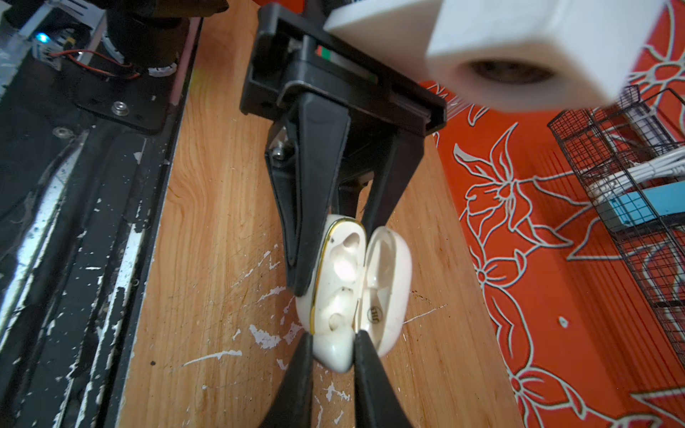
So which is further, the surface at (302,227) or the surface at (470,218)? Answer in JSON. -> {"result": "surface at (470,218)"}
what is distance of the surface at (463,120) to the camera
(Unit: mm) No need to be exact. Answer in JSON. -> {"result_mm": 811}
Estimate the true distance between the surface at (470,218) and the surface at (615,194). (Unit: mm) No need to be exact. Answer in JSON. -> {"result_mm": 341}
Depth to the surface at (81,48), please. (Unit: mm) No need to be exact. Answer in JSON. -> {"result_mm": 252}
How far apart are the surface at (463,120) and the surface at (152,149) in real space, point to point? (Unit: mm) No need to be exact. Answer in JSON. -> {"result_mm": 866}
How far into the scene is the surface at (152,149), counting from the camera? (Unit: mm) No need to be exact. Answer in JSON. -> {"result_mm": 262}
